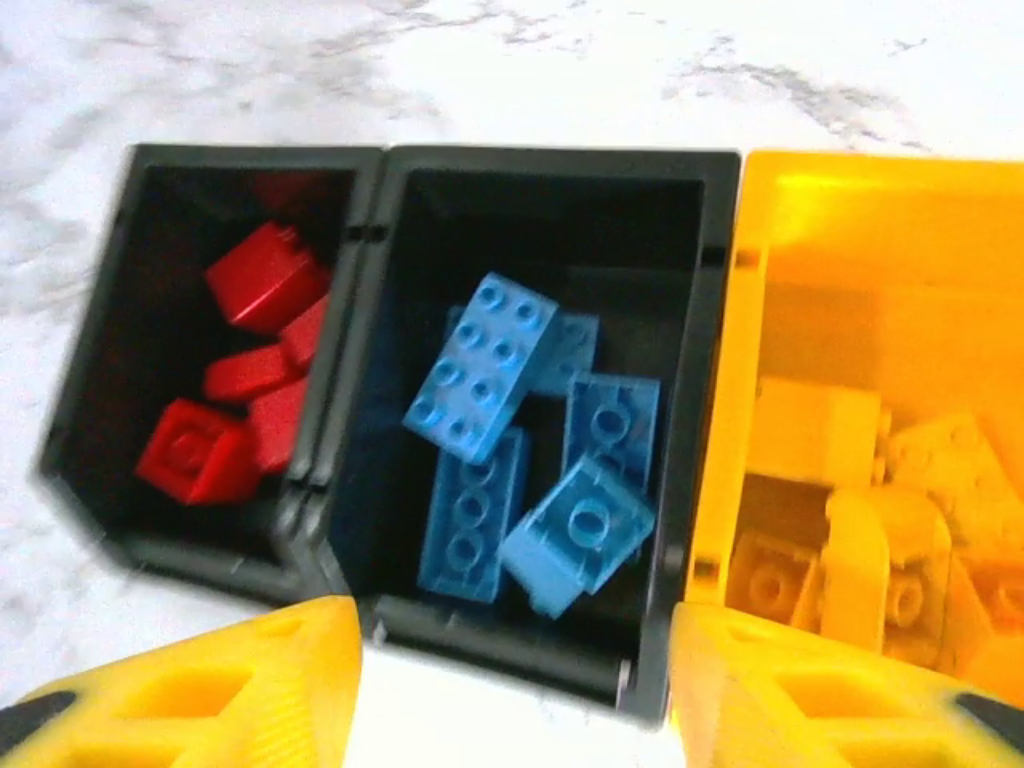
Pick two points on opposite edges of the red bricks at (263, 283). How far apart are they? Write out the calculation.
Actual size ~ 4.7 cm
Edges: (224, 315), (306, 250)
Size in the image = sqrt((306 - 224)**2 + (315 - 250)**2) = 105 px
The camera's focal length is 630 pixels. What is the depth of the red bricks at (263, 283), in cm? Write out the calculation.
Depth = focal length * actual size / size in the image = 630 * 4.7 / 105 = 28.2 cm
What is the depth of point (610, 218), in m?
0.228
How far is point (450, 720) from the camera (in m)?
0.255
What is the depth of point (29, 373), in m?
0.360
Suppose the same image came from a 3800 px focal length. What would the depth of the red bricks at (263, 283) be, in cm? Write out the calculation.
Depth = focal length * actual size / size in the image = 3800 * 4.7 / 105 = 170.1 cm
